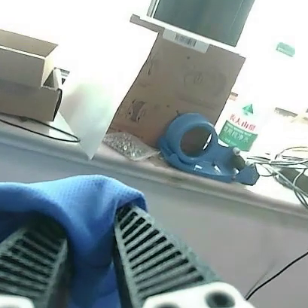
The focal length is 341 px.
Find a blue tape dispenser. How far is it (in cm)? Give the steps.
Location: (205, 148)
Endpoints: (169, 124), (229, 182)
Span in the image = √((229 - 169)² + (182 - 124)²) = 83 px
Real span ≈ 14.1 cm
Depth = focal length × real span / span in the image = 341 × 14.1 / 83 = 57.9 cm
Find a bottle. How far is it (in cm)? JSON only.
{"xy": [244, 131], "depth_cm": 63.6}
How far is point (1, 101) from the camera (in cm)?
46.9
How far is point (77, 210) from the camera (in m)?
0.112
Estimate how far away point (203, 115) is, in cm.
62.0
